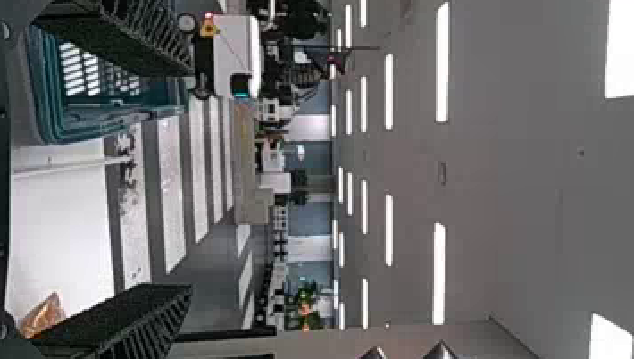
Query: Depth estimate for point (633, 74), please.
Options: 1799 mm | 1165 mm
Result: 1799 mm
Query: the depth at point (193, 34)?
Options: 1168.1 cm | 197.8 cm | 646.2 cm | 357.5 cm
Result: 357.5 cm
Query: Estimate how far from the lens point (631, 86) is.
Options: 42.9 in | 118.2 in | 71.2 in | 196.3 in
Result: 71.2 in
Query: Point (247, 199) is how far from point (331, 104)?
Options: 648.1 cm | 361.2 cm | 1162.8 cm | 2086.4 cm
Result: 648.1 cm
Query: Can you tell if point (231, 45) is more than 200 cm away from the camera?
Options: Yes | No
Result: Yes
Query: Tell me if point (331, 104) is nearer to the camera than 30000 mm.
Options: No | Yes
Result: Yes
